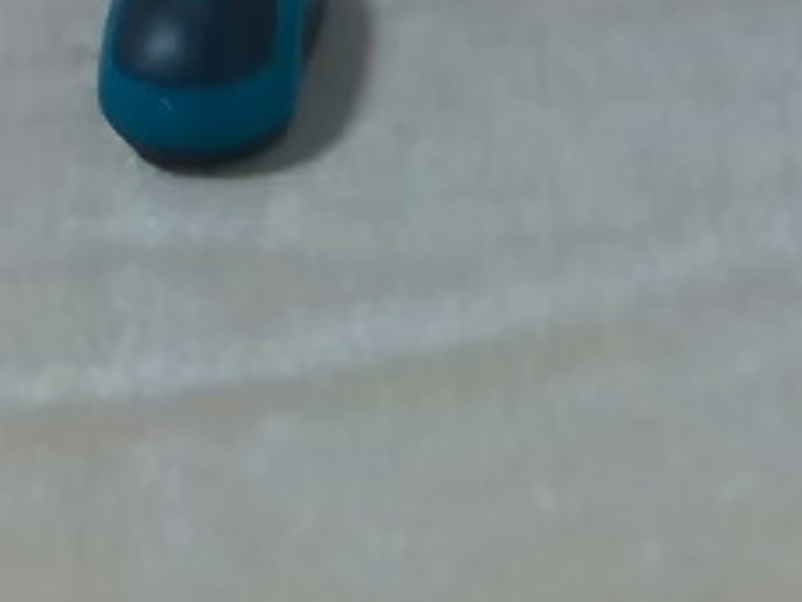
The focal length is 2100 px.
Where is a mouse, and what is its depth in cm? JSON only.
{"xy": [208, 33], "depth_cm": 54.6}
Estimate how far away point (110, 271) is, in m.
0.541
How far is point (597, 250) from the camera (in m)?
0.531
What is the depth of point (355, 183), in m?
0.557
